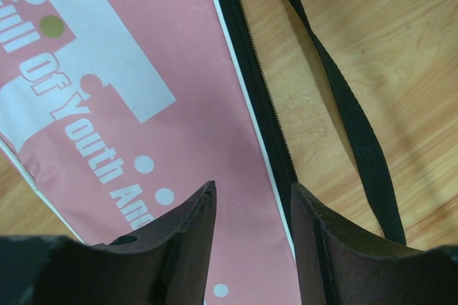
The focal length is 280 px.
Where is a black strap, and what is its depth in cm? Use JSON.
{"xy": [371, 165], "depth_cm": 18.7}
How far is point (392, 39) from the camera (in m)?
0.172
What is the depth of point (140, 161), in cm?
16.6
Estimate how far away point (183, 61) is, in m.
0.157
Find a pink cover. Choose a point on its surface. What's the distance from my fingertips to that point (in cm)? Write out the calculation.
Where the fingertips would meet: at (253, 187), depth ≈ 14.9 cm
Pink cover: at (119, 123), depth ≈ 15.9 cm
Forward = object depth - fingertip depth = 15.9 - 14.9 = 1.0 cm
Right of the fingertips ≈ -7.8 cm
Down from the fingertips ≈ -3.6 cm
Straight-line distance = sqrt(forward^2 + right^2 + down^2) = sqrt(1.0^2 + (-7.8)^2 + (-3.6)^2) = 8.6 cm
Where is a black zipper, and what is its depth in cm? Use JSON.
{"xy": [282, 164], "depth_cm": 17.7}
